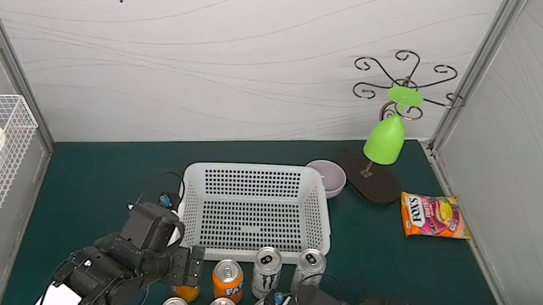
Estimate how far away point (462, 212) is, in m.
1.154
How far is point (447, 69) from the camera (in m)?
0.943
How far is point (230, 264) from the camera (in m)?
0.856
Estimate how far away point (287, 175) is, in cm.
105.9
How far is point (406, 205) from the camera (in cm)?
108.3
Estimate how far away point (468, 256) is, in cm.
102.7
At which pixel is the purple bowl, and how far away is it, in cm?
(334, 175), 112.1 cm
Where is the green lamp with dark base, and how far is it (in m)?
(378, 182), 1.140 m
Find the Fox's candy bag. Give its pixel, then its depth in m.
(422, 215), 1.046 m
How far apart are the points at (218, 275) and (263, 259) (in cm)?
9.9
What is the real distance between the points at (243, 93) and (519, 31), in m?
0.674
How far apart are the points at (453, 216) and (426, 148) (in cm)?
31.1
